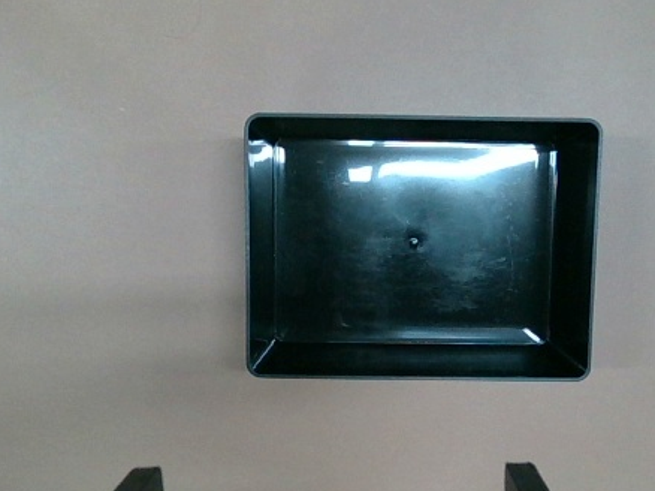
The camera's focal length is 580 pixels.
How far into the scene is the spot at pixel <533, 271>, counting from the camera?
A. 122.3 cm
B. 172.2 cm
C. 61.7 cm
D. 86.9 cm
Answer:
C
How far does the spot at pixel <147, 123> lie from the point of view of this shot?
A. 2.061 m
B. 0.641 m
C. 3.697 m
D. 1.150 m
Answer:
B
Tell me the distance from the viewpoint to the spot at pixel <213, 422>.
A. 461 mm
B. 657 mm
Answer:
B
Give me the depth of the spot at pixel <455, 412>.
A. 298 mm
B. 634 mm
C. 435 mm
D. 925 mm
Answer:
B
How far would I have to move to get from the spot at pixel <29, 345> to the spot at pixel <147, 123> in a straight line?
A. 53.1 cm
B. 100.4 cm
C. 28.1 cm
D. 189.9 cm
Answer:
C
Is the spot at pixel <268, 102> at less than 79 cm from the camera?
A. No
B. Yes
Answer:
B
